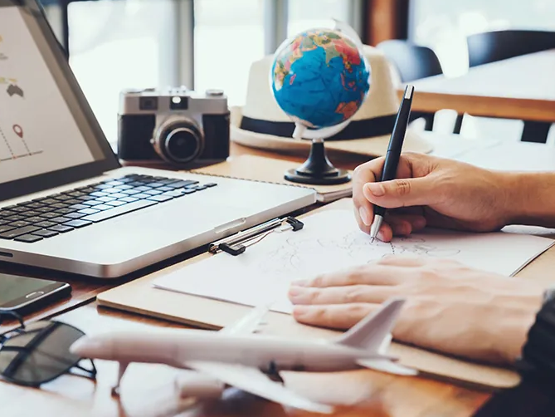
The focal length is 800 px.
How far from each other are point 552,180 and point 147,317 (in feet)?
1.87

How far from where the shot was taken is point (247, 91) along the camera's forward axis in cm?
152

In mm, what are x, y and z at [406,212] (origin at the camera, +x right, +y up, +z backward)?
(158, -5, -978)

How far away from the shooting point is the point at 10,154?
107 centimetres

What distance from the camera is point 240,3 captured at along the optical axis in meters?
3.36

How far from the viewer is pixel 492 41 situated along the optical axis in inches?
139

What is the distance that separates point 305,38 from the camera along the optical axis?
1.17 meters

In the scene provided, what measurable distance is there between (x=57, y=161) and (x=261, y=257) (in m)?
0.43

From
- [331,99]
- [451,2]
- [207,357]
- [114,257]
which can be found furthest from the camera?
[451,2]

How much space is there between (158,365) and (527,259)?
44cm

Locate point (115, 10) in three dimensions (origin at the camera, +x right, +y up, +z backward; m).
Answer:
(-0.53, 0.64, -2.59)

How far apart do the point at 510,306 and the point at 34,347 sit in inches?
14.6

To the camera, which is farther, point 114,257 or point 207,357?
point 114,257

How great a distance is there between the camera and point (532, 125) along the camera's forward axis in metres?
2.52

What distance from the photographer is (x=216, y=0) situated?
10.3 feet

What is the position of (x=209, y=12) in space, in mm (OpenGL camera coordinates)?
(-266, 767, -3116)

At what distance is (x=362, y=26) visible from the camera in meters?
4.49

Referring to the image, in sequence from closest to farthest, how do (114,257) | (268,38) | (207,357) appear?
1. (207,357)
2. (114,257)
3. (268,38)

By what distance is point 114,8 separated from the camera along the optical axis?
102 inches

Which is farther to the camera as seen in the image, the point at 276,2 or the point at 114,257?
the point at 276,2

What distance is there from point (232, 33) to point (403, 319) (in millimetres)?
2810

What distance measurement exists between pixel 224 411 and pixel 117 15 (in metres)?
2.25

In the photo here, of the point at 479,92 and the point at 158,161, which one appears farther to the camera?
the point at 479,92
